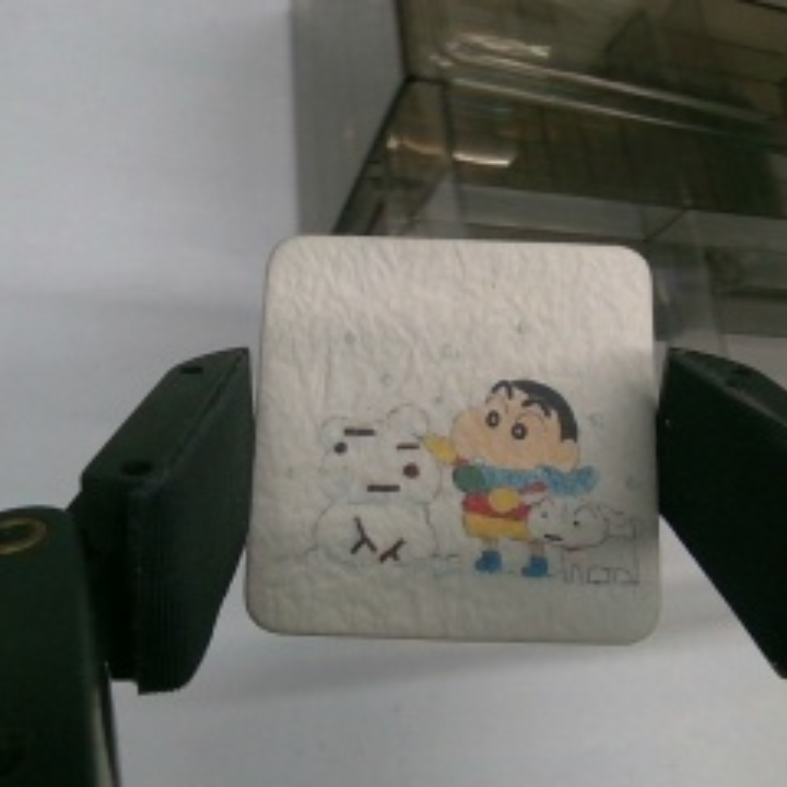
How wide must the gripper open to fit around the small cartoon card?

5 cm

Estimate the distance between the camera and the small cartoon card.

9 cm

